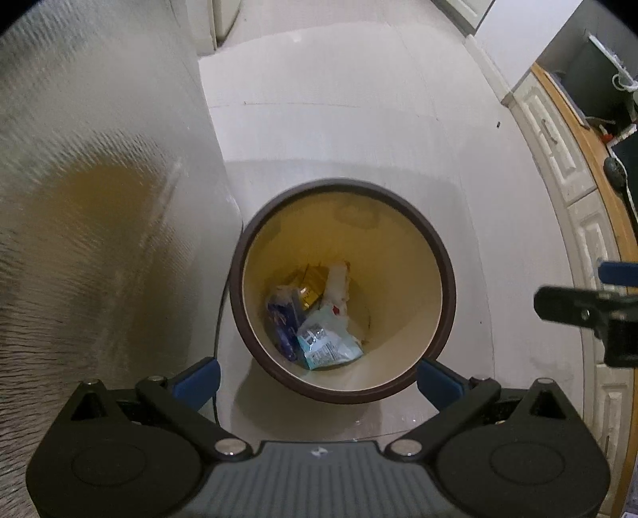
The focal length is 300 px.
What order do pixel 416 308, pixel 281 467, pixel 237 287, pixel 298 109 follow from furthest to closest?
pixel 298 109 > pixel 416 308 > pixel 237 287 > pixel 281 467

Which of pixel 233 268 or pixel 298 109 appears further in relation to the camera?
pixel 298 109

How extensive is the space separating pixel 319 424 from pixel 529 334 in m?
0.554

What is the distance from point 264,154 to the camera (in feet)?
2.044

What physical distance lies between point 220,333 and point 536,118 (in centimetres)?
115.4

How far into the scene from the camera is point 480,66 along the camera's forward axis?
0.856m

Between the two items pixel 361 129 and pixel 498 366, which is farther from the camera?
pixel 361 129

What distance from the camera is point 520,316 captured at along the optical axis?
61.5 centimetres

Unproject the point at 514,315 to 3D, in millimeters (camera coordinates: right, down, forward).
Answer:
(477, 60, 612)

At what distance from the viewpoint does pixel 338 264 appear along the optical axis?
1.657 feet

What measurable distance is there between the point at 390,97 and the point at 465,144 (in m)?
0.258

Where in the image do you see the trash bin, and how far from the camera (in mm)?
(343, 291), 508 mm

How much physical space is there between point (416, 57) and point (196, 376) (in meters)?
1.210

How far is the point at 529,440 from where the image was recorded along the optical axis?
5.2 centimetres

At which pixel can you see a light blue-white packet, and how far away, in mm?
[327, 345], 468 mm

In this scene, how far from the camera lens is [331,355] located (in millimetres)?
469

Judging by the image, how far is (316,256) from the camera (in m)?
0.493

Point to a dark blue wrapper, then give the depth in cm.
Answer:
[283, 319], 46.7 cm

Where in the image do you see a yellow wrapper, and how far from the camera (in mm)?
(309, 289), 521 mm

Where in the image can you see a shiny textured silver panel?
(100,199)

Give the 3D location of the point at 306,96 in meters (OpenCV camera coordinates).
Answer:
(-0.031, -0.526, 0.682)

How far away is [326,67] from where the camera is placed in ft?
2.371
